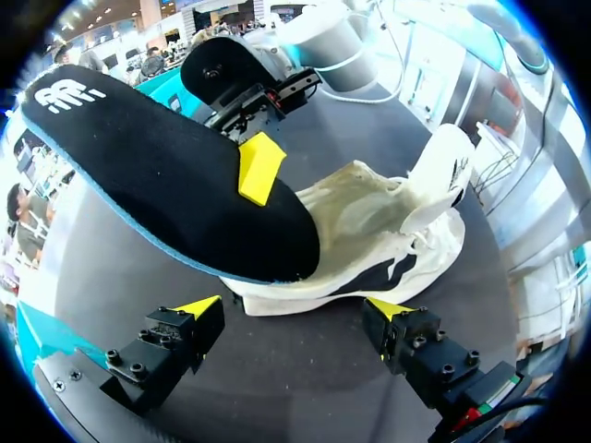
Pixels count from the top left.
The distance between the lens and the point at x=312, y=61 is 197 millimeters.
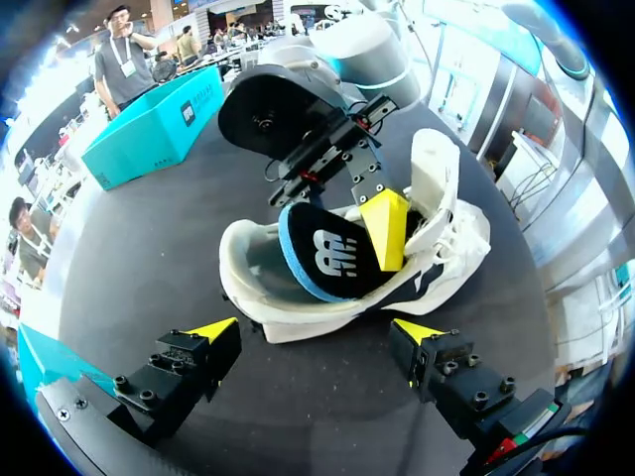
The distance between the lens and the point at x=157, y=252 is 240 millimeters.
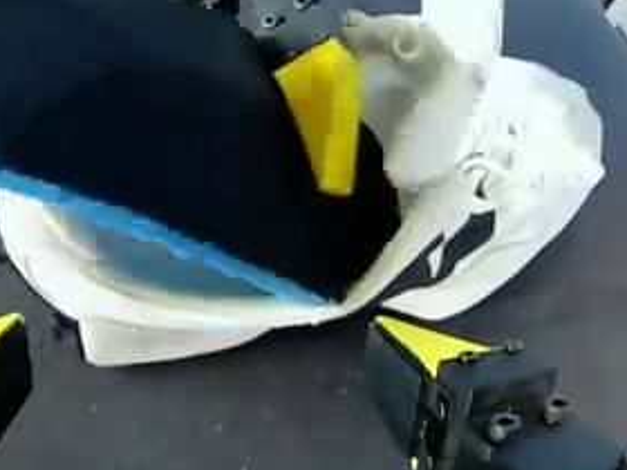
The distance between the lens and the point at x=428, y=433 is 78 millimeters.
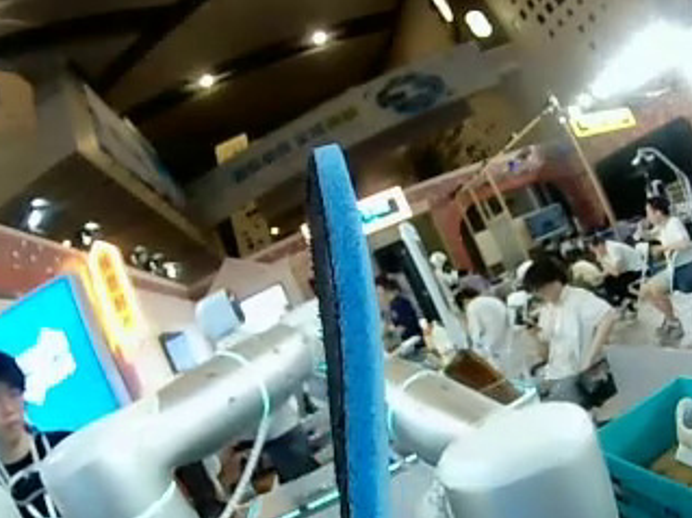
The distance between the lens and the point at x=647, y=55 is 4458 millimeters.
